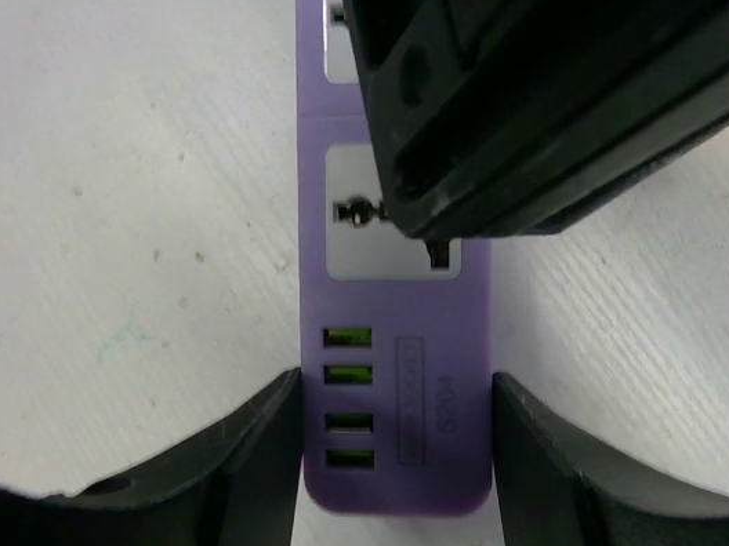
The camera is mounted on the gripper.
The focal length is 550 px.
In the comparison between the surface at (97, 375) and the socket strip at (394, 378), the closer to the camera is the socket strip at (394, 378).
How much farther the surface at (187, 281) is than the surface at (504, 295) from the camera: 2.4 centimeters.
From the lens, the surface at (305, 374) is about 13.7 centimeters away.
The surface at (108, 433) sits 19.1 centimeters from the camera.
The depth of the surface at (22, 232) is 19.7 centimeters.
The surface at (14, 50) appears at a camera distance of 19.6 centimeters.
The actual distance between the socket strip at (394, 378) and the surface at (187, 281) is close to 8.5 centimeters.
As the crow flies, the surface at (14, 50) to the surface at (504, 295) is 18.4 centimeters.
